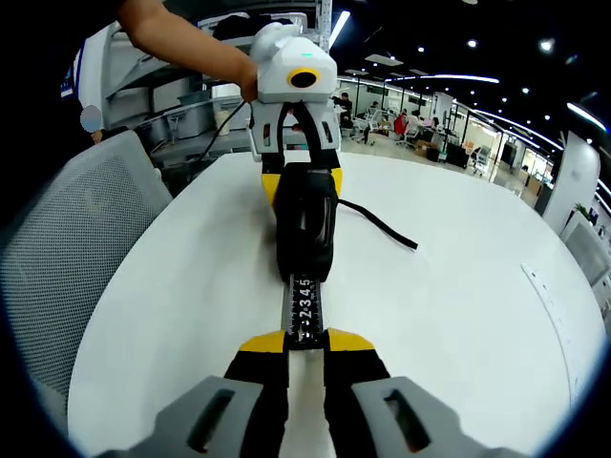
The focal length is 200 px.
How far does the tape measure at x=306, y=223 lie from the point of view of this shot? 14.6 cm
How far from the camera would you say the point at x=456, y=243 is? 22.4 cm
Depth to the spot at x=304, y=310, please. 13.2 cm
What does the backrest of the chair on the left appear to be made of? It appears to be made of grey mesh fabric.
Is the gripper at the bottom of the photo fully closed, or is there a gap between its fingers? The gripper is slightly open, with a narrow gap between its fingers.
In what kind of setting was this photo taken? It was taken in a large, open indoor office or workspace.
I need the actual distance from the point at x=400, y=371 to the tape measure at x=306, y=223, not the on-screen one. 12.9 cm
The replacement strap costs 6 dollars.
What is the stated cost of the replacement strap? 6 dollars
